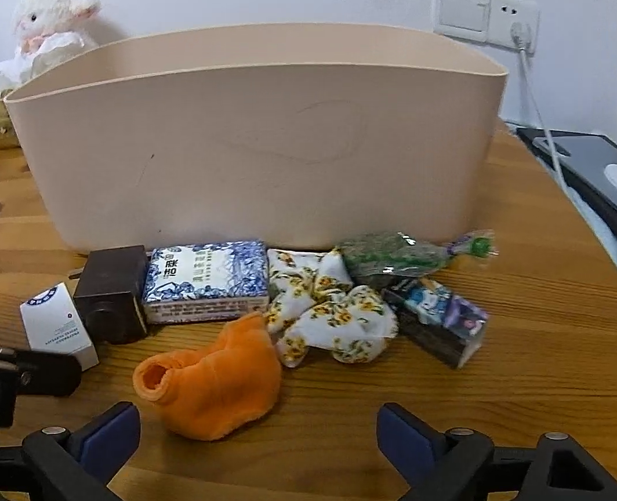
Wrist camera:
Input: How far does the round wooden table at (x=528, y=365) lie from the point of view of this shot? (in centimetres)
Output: 19.9cm.
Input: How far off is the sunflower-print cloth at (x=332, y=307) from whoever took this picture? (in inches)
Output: 7.8in.
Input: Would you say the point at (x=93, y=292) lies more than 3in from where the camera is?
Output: Yes.
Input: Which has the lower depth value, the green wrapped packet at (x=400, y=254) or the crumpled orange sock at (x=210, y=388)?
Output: The crumpled orange sock.
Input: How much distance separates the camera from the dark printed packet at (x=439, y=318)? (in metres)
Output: 0.193m.
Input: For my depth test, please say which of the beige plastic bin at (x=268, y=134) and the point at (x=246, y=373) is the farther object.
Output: The beige plastic bin at (x=268, y=134).
